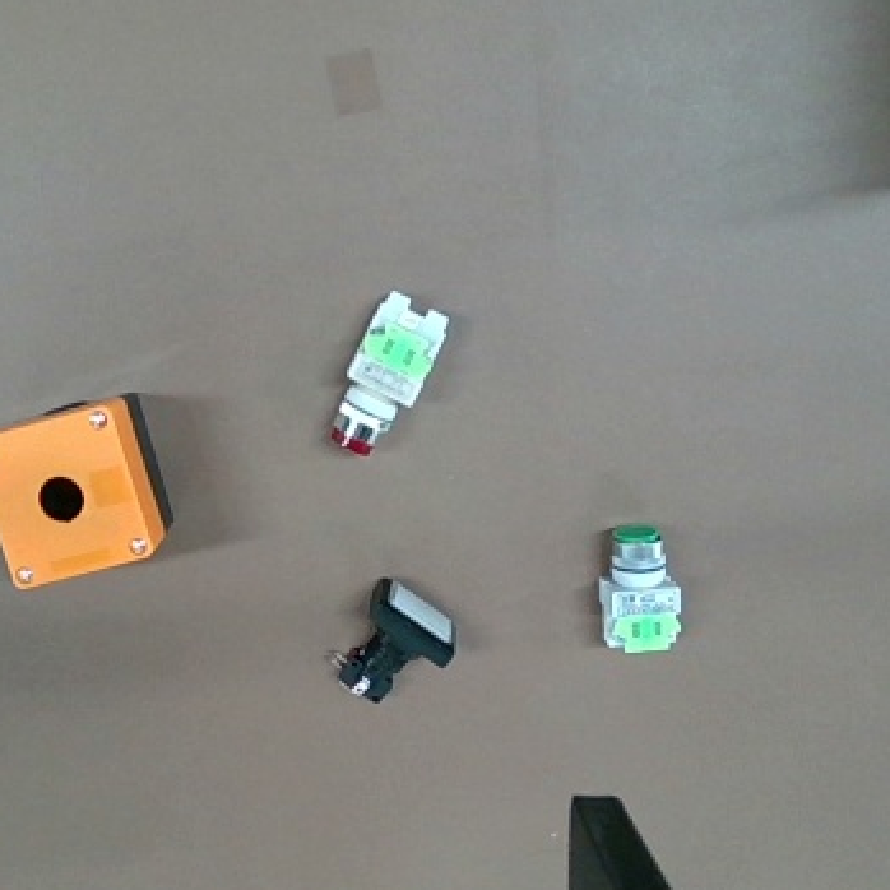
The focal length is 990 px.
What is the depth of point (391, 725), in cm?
56.3
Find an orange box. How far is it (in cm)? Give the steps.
Pixel: (70, 478)
Edge pixels: (51, 414), (96, 569)
Apparent size = √((96 - 51)² + (569 - 414)²) = 161 px
Physical size ≈ 7.7 cm
Distance from the camera = focal length × physical size / apparent size = 990 × 7.7 / 161 = 47.3 cm
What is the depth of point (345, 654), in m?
0.55
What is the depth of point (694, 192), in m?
0.51
